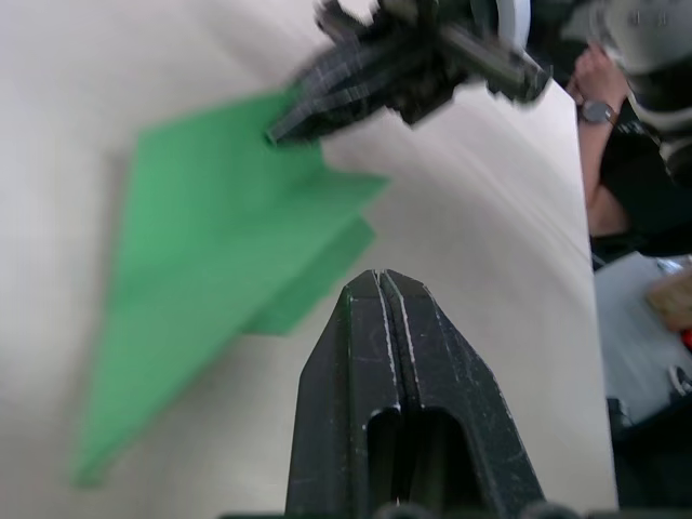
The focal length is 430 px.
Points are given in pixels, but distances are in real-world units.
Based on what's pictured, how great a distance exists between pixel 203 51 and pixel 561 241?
0.858 ft

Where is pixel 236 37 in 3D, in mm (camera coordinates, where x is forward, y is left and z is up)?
(215, 55, 112)

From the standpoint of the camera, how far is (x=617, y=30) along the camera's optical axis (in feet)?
0.723

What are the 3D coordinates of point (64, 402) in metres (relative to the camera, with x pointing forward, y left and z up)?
(0.099, 0.066, -0.034)

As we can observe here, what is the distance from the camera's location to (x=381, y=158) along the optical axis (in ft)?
0.759

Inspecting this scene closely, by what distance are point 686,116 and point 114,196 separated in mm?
313

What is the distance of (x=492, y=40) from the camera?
0.525 ft

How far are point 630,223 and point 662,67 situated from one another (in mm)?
718

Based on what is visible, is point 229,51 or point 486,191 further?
point 486,191

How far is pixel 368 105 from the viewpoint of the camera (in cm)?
17.2

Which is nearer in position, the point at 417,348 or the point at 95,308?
the point at 417,348

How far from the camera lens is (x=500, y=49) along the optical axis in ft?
0.515

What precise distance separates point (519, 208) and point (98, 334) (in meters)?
0.272

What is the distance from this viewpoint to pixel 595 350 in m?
0.244

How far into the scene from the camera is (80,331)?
0.357 ft

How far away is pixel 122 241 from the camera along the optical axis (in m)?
0.125

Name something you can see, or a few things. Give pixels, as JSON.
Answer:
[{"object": "paper", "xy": [217, 271]}]

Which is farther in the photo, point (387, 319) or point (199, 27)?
point (199, 27)
